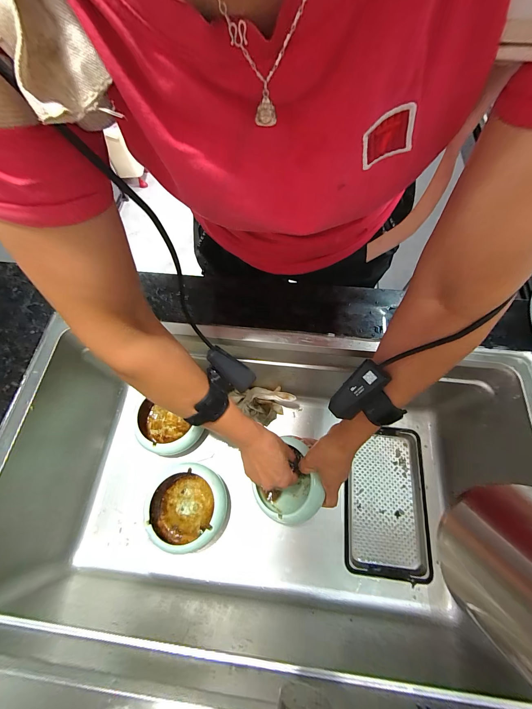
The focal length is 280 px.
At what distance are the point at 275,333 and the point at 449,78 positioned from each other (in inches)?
11.32

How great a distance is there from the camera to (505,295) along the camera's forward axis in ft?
0.714

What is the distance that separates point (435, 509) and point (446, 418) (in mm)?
154

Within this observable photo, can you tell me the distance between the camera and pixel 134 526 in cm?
47.7

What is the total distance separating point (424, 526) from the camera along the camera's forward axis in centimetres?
47.1

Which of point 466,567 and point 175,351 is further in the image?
point 175,351

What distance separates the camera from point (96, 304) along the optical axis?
22.5cm

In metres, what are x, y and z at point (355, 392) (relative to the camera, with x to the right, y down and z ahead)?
(0.097, 0.041, 0.298)

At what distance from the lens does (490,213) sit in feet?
0.574

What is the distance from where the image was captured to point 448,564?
0.104m

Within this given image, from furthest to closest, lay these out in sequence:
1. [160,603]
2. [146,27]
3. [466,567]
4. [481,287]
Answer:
1. [160,603]
2. [481,287]
3. [146,27]
4. [466,567]

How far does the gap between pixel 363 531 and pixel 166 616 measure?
1.074ft

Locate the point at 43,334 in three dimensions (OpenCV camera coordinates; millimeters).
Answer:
(-321, -29, 398)

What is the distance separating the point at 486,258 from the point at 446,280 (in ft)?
0.121

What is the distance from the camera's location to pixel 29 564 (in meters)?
0.381

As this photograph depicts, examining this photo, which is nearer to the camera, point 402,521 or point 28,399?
point 28,399

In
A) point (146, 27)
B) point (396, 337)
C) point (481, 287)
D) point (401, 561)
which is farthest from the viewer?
point (401, 561)

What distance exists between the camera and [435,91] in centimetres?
14.3

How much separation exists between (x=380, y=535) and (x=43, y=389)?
1.913 ft

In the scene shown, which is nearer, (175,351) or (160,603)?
(175,351)

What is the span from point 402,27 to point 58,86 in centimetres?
15.5

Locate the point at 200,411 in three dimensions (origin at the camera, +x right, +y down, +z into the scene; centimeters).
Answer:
(-7.9, 6.9, 33.4)

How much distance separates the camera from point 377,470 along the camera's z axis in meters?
0.519
